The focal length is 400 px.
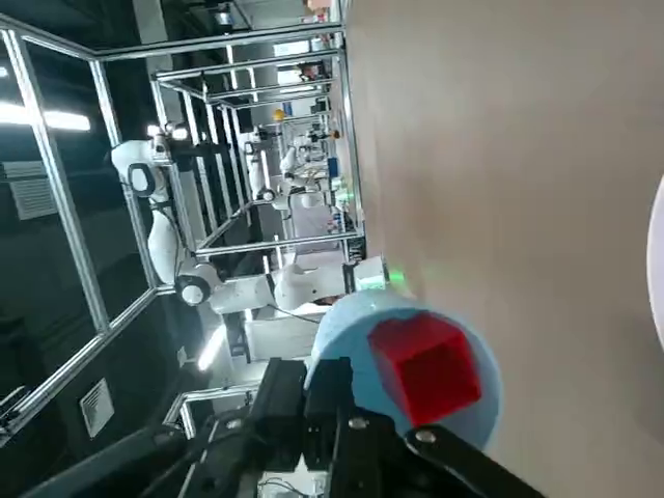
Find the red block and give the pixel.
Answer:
[427, 359]

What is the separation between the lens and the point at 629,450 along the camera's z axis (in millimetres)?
251

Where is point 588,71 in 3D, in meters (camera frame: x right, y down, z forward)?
(0.155, -0.111, 0.243)

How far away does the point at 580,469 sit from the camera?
0.309 meters

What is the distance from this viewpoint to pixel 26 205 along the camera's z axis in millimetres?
3362

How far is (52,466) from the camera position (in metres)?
3.288

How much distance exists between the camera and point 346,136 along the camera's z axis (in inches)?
110.19

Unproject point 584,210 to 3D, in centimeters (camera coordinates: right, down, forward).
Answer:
(16.5, -2.9, 26.4)

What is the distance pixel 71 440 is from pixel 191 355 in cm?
200.4

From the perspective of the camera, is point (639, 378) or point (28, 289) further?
point (28, 289)

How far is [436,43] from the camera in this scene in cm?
53.1

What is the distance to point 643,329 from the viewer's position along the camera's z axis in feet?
0.736

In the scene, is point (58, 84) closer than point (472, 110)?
No

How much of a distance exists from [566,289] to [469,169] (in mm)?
214

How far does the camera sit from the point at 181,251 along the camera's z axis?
1408 millimetres

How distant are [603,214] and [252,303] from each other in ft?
4.033

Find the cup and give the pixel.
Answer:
(358, 330)

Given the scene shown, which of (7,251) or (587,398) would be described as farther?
(7,251)

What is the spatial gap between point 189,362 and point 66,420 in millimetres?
1973
